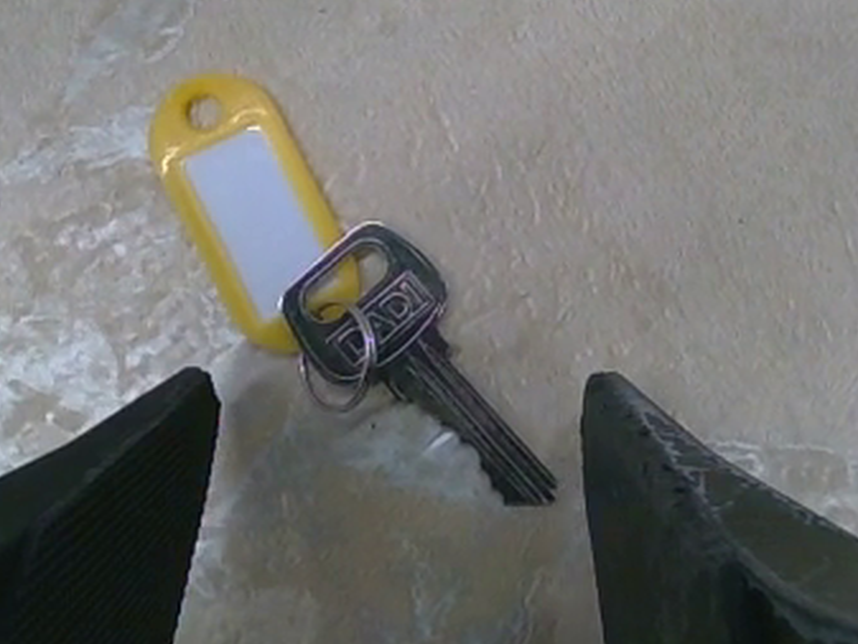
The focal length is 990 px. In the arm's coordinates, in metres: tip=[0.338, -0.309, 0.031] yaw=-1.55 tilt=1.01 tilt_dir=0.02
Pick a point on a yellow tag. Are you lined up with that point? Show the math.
Yellow tag: pixel (232, 171)
Where the gripper would land if lowered vertically: (401, 397)
Gap right in the picture ≈ -0.028 m
Gap up in the picture ≈ 0.037 m
Picture right, in the arm's axes = (cos(yaw), sin(yaw)) = (cos(-1.55), sin(-1.55)) = (0.021, -1.000)
Picture up, in the arm's axes = (-sin(yaw), cos(yaw)) = (1.000, 0.021)
Move = gap right * picture right + gap up * picture up = -0.028 * (0.021, -1.000) + 0.037 * (1.000, 0.021) = (0.036, 0.029) m
New position = tip + move = (0.338, -0.309) + (0.036, 0.029) = (0.374, -0.280) m
Length of the move = sqrt(0.036^2 + 0.029^2) = 0.046 m
Lined up (within 0.02 m)? 0.046 >= 0.02, so no
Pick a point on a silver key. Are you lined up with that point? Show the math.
Silver key: pixel (385, 337)
Where the gripper would land if lowered vertically: (401, 397)
Gap right in the picture ≈ -0.003 m
Gap up in the picture ≈ 0.010 m
Picture right, in the arm's axes = (cos(yaw), sin(yaw)) = (cos(-1.55), sin(-1.55)) = (0.021, -1.000)
Picture up, in the arm's axes = (-sin(yaw), cos(yaw)) = (1.000, 0.021)
Move = gap right * picture right + gap up * picture up = -0.003 * (0.021, -1.000) + 0.010 * (1.000, 0.021) = (0.010, 0.003) m
New position = tip + move = (0.338, -0.309) + (0.010, 0.003) = (0.348, -0.306) m
Length of the move = sqrt(0.010^2 + 0.003^2) = 0.010 m
Lined up (within 0.02 m)? 0.010 < 0.02, so yes
